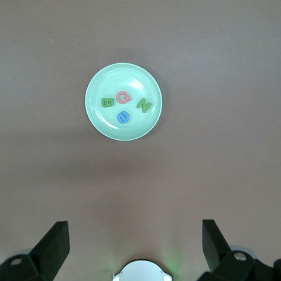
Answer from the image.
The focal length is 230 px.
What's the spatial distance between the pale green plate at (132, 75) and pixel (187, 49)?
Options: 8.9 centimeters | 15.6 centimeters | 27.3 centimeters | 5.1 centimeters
15.6 centimeters
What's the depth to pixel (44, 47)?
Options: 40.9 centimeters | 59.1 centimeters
59.1 centimeters
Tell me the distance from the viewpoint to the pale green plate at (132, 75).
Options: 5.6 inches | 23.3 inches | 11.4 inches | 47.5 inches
23.3 inches
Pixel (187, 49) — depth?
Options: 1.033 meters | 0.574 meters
0.574 meters
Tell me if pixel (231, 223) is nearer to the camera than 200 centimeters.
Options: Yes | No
Yes
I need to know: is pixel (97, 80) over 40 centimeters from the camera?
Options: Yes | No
Yes
